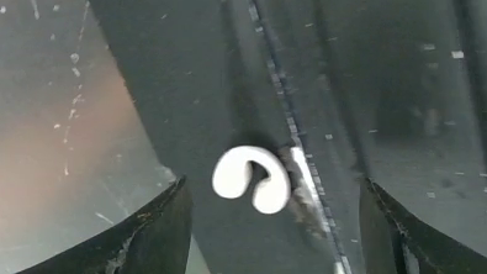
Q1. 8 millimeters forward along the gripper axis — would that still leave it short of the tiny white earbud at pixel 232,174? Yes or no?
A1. yes

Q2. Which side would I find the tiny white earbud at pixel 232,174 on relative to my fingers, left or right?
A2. Left!

